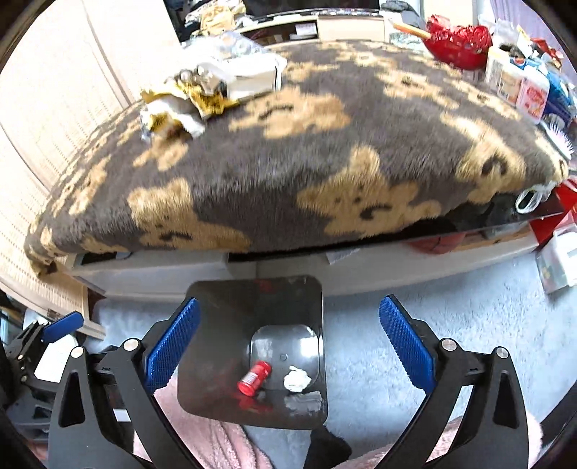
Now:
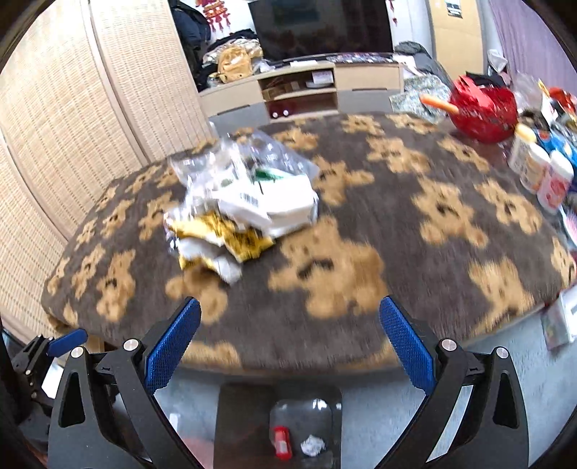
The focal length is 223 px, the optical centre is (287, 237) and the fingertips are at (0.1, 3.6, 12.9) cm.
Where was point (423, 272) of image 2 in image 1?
[387, 109]
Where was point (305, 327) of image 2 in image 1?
[261, 146]
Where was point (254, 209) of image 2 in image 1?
[220, 66]
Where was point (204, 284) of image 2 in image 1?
[168, 146]
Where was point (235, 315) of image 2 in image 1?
[192, 154]
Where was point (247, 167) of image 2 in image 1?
[217, 49]
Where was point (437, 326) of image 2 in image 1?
[411, 144]
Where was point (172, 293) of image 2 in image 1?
[138, 163]
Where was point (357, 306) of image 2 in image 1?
[315, 127]
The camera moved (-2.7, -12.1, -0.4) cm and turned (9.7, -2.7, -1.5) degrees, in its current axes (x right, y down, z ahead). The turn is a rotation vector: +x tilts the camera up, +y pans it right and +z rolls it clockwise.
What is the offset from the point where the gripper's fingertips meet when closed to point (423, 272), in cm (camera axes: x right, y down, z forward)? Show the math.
Match in image 1: (387, 109)
Lens distortion: too large to triangulate
Depth ≈ 18.5 cm
Right of the camera ≈ 13.2 cm
Down from the camera ≈ 3.4 cm
From the fingertips = (right, down, depth) − fingertips = (13.2, 3.4, 18.5) − (0.1, 3.6, 12.9) = (13.1, -0.2, 5.6) cm
Would the fingertips close on that exact spot? no
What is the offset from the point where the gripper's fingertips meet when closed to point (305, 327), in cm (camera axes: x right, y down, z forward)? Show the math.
Match in image 1: (261, 146)
Lens distortion: too large to triangulate
Depth ≈ 18.1 cm
Right of the camera ≈ 1.5 cm
Down from the camera ≈ 7.8 cm
From the fingertips = (right, down, depth) − fingertips = (1.5, 7.8, 18.1) − (0.1, 3.6, 12.9) = (1.4, 4.2, 5.2) cm
Would the fingertips close on that exact spot? no
